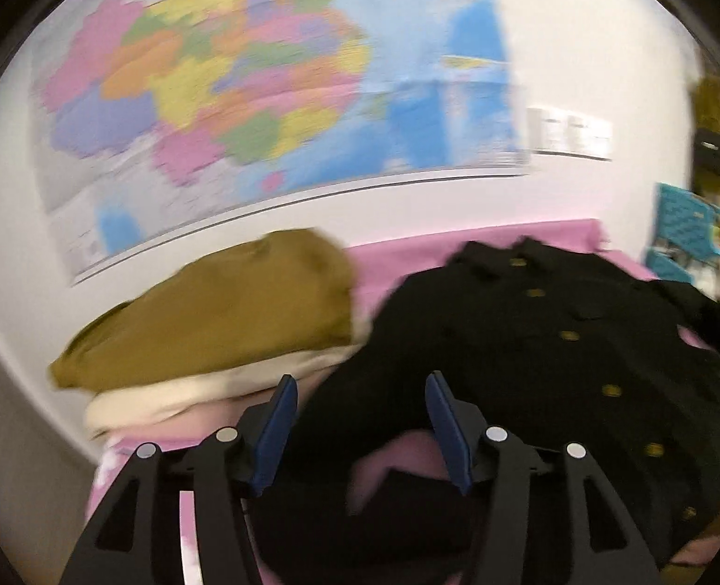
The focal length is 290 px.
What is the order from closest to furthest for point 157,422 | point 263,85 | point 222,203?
point 157,422 → point 263,85 → point 222,203

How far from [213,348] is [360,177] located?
0.315 metres

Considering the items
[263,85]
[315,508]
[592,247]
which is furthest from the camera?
[592,247]

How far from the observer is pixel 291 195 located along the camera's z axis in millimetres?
403

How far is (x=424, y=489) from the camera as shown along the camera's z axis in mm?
157

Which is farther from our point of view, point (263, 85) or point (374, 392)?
point (263, 85)

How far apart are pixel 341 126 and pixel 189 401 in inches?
14.95

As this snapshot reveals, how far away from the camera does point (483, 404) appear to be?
195 millimetres

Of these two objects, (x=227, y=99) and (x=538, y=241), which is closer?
(x=227, y=99)

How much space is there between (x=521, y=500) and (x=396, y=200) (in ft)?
1.422

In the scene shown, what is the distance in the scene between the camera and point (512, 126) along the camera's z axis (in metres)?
0.371

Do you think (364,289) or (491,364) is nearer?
(491,364)

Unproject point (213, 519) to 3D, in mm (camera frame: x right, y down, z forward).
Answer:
(-31, 48, 40)

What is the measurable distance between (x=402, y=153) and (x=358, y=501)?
424 millimetres

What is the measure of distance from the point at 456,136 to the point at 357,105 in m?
0.159

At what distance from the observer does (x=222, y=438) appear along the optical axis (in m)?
0.068

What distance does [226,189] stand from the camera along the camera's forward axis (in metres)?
0.377

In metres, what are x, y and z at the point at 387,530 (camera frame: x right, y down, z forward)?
(0.018, 0.149, 0.134)

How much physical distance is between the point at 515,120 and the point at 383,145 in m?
0.239

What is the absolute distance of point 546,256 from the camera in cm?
35.1

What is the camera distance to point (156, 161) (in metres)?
0.326

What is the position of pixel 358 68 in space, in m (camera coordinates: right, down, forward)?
(-0.002, -0.312, 0.307)

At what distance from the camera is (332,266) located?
25.9cm
